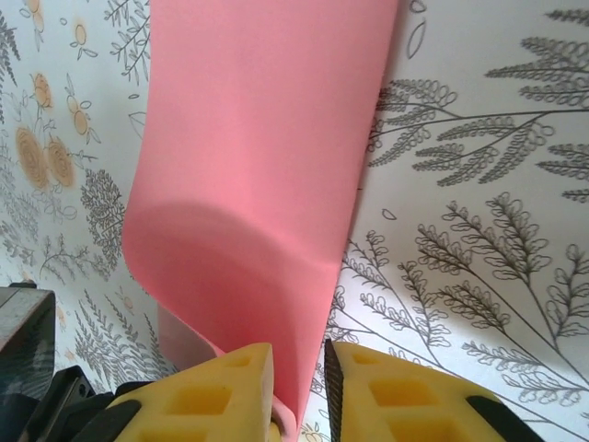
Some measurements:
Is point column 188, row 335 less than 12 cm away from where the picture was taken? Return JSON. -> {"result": false}
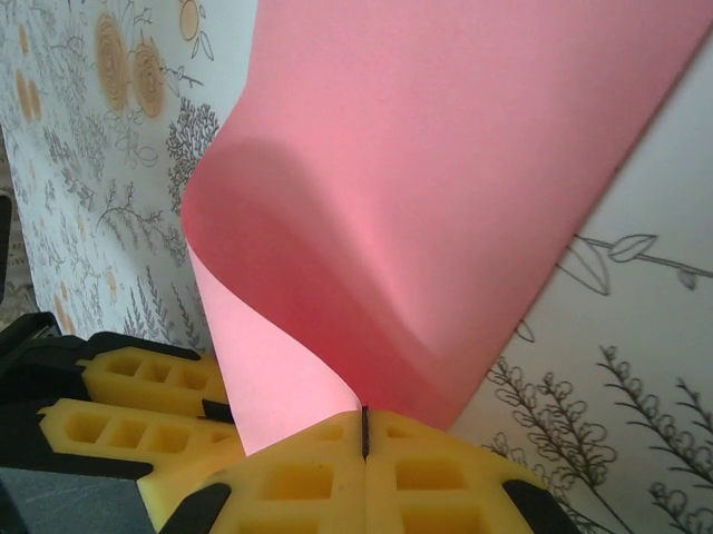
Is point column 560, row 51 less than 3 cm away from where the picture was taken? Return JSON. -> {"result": false}
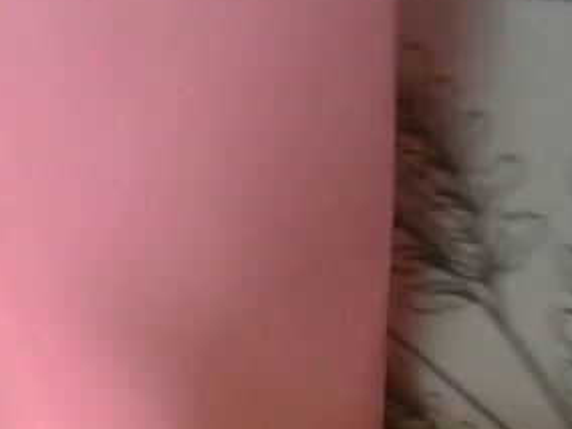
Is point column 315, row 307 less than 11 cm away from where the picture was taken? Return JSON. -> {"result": true}
